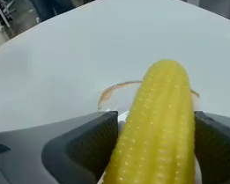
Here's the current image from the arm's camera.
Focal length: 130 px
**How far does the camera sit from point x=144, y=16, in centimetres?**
24.2 centimetres

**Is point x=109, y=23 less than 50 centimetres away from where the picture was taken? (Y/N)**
Y

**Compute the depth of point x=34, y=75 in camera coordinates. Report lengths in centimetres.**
23.0 centimetres

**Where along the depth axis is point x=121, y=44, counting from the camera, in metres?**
0.212 metres

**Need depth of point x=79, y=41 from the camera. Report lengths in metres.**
0.249 metres

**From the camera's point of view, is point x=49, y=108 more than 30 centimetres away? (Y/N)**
N

